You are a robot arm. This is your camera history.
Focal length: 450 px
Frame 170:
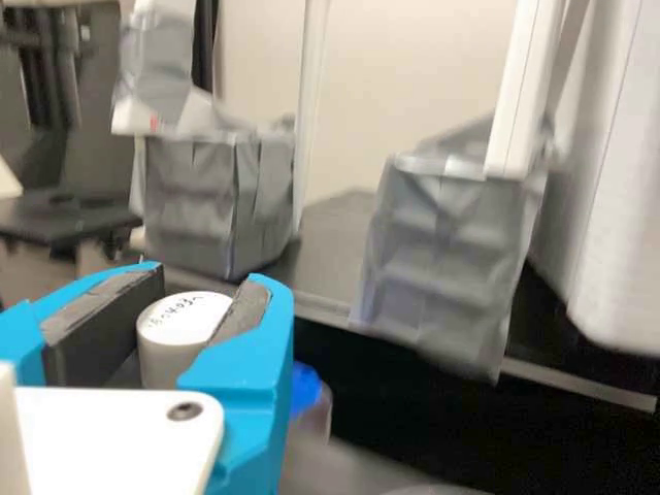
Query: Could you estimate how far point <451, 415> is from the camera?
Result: 46.4 cm
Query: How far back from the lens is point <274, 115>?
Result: 119.6 cm
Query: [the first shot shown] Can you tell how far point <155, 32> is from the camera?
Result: 33.3 cm
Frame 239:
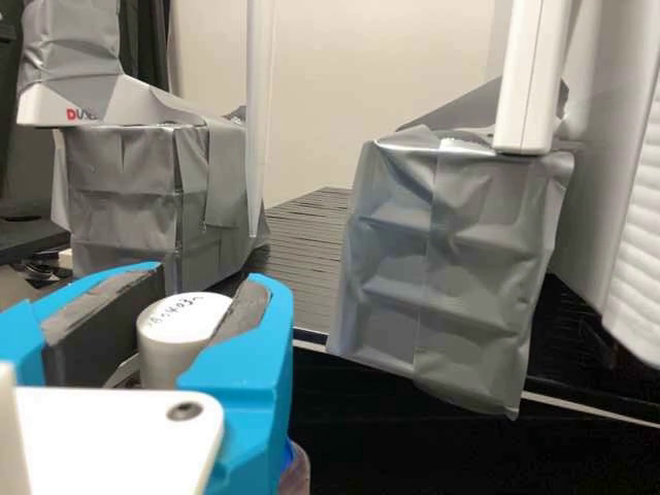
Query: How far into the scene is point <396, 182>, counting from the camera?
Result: 19.4 cm
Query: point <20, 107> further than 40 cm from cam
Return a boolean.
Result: false
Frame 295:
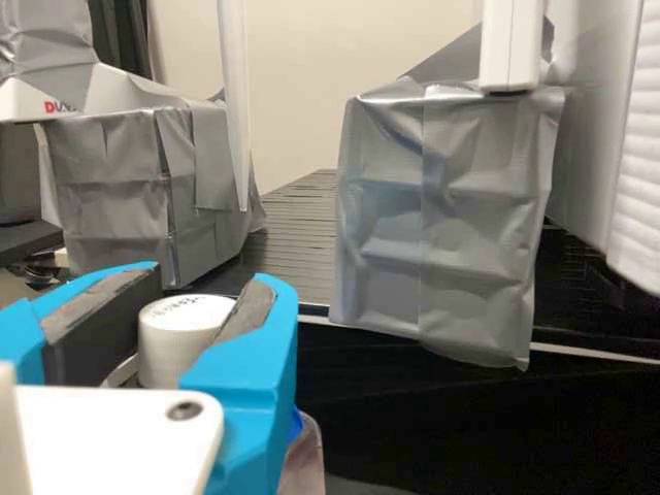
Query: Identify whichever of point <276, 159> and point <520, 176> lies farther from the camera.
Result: point <276, 159>
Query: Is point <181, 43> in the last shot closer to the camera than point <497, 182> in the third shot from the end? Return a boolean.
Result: false
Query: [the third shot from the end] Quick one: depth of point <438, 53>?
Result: 98.0 cm
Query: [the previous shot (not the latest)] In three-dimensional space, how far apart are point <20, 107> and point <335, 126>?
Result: 81.6 cm
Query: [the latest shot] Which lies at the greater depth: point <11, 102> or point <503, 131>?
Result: point <11, 102>
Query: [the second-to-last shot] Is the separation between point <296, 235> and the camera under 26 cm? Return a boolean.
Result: false
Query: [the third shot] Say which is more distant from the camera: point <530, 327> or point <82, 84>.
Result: point <82, 84>
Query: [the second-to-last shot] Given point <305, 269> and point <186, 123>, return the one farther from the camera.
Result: point <305, 269>
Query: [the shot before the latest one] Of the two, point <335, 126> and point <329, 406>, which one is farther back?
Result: point <335, 126>
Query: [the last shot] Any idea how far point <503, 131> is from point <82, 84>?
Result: 26.2 cm
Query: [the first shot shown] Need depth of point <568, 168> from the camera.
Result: 27.8 cm
